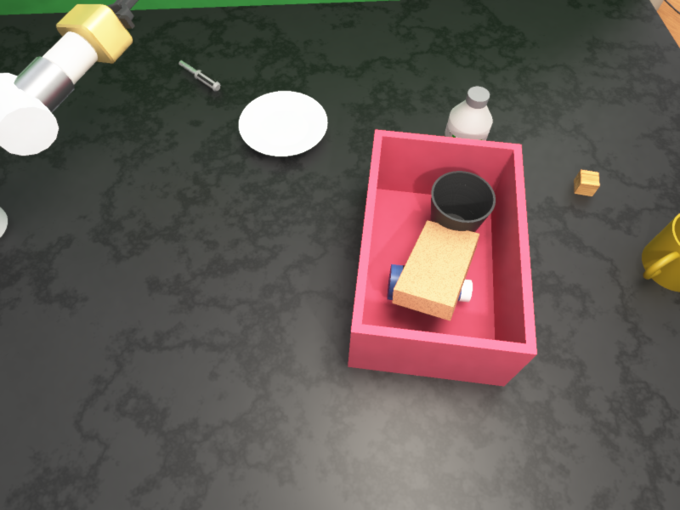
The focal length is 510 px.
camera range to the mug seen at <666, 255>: 0.675m
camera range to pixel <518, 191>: 0.657m
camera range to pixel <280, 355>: 0.667m
